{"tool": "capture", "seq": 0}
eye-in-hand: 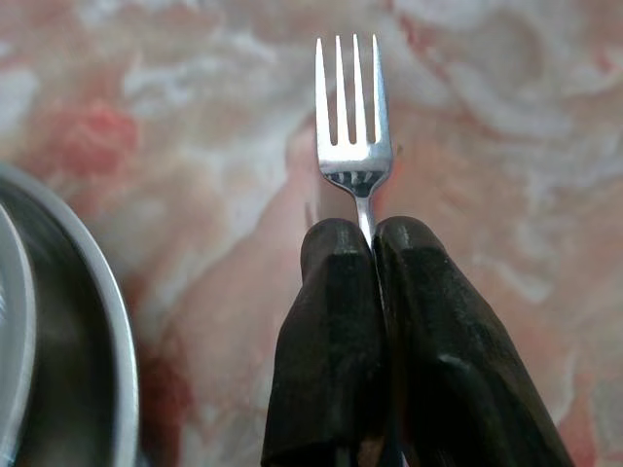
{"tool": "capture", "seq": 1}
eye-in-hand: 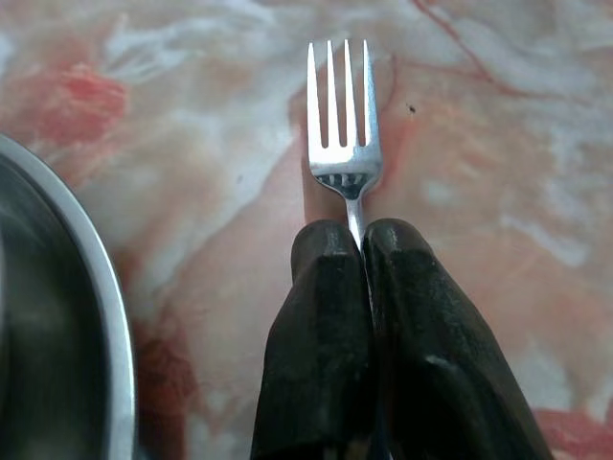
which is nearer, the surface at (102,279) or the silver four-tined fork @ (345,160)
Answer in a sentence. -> The surface at (102,279) sits closer.
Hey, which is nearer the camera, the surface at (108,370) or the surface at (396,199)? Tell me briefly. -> the surface at (108,370)
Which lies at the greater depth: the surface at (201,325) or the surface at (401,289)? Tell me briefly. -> The surface at (201,325).
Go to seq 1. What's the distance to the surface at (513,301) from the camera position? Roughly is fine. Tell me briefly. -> About 12 centimeters.
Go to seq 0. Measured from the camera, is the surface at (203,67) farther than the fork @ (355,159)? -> Yes.
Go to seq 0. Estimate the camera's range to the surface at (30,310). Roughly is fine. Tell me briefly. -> About 9 centimeters.
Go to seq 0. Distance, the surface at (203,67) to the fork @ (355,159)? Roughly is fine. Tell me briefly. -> Around 12 centimeters.
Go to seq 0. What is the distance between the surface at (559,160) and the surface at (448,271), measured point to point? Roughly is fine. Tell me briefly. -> Looks like 15 centimeters.
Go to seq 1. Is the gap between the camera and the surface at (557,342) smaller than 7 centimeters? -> No.
